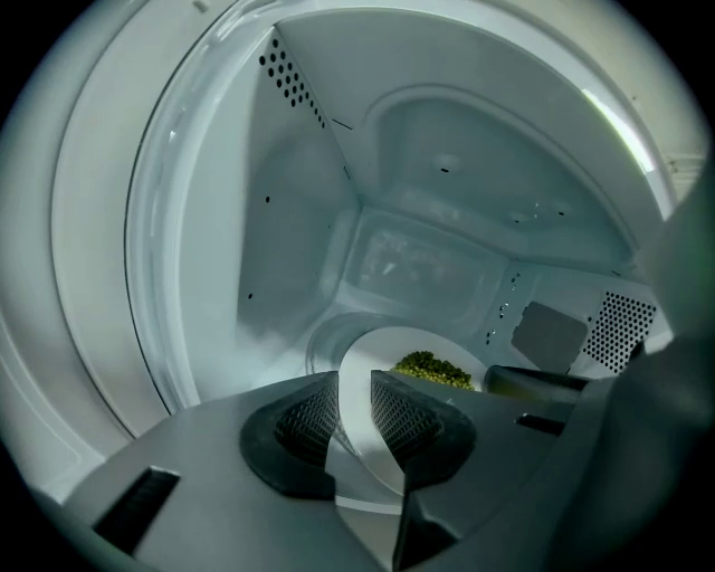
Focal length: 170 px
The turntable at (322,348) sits 6.5 inches from the camera.
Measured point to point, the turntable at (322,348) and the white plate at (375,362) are 2.6 inches apart.
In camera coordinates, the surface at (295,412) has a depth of 2.6 inches.
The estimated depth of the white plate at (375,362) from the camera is 4.9 inches.
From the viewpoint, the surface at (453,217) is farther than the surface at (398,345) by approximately 2.7 inches.
